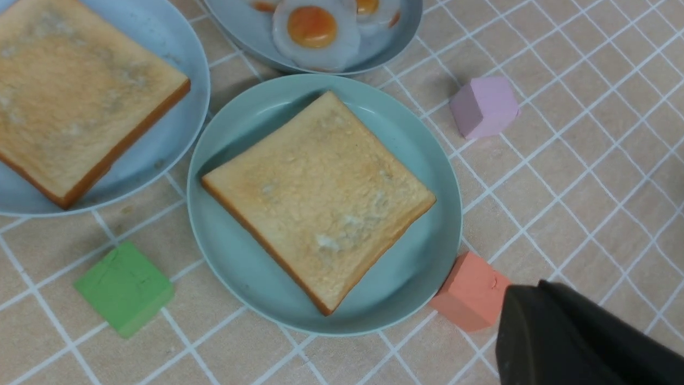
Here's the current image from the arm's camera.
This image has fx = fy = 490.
how far away is the mint-green empty plate near x=430, y=160 from the camera in this shot -> 36.6 centimetres
Estimate the camera's range to the green block near x=124, y=288. -> 25.6 centimetres
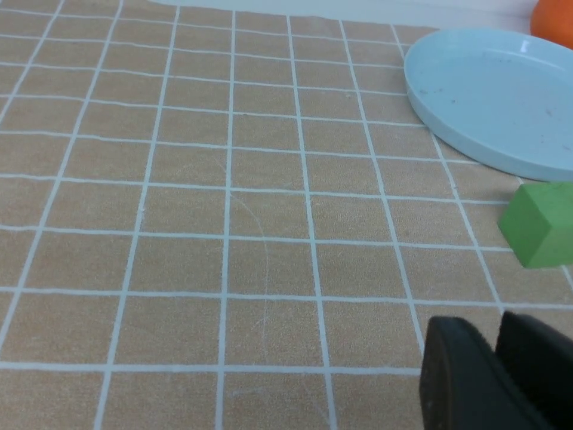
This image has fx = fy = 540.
how far away is the green cube near x=550, y=224 from the camera in this shot -> 28.0 centimetres
Estimate the camera's range to pixel x=399, y=331. -> 25.8 centimetres
